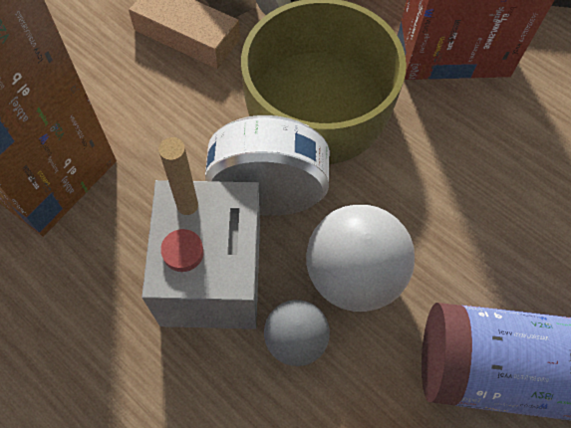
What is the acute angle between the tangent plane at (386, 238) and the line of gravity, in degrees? 69°.
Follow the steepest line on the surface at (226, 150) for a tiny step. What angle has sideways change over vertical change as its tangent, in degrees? 52°.
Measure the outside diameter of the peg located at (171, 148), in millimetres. 14 millimetres.
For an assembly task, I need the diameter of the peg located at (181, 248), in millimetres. 25 millimetres.
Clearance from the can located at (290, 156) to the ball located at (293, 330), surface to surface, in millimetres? 71 millimetres.
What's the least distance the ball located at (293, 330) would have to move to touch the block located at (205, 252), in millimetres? 7 millimetres.
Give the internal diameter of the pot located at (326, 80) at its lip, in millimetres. 111 millimetres.
